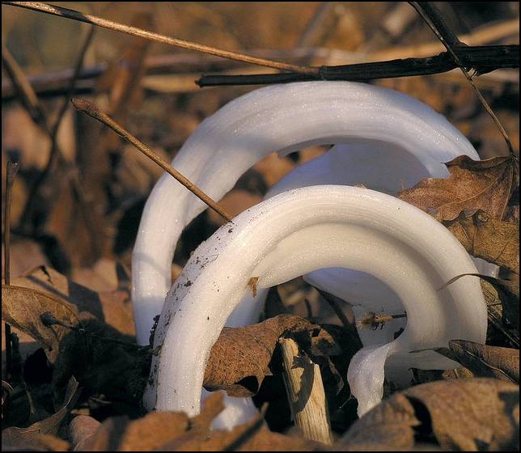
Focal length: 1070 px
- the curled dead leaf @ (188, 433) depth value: 8.8 in
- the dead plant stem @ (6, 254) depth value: 11.4 in
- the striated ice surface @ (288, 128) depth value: 11.6 in
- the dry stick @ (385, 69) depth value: 11.2 in
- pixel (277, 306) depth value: 12.1 in
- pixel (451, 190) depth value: 10.8 in
